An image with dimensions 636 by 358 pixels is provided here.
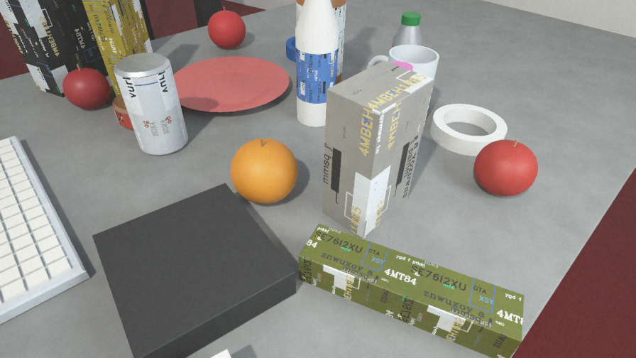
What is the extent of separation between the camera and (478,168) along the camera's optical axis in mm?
468

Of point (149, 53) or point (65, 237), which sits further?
point (149, 53)

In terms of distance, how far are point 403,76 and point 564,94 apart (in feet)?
1.576

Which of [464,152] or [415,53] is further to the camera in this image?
[415,53]

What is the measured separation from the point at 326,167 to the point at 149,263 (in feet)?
0.634

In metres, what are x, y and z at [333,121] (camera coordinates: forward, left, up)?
(0.366, -0.015, 0.054)

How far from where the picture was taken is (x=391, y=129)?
0.351m

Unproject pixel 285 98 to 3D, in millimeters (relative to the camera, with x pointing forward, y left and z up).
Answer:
(662, 55, 138)

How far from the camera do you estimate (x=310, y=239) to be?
0.373 metres

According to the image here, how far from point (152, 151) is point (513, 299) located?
18.04 inches

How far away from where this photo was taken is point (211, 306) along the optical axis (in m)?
0.322

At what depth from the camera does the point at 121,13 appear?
0.563 metres

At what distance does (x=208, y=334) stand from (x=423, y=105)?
0.286 meters

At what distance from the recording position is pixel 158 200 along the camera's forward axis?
0.466m

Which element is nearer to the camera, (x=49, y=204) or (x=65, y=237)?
(x=65, y=237)

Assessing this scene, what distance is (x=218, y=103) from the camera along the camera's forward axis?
0.637 meters

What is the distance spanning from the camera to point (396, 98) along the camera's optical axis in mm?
339
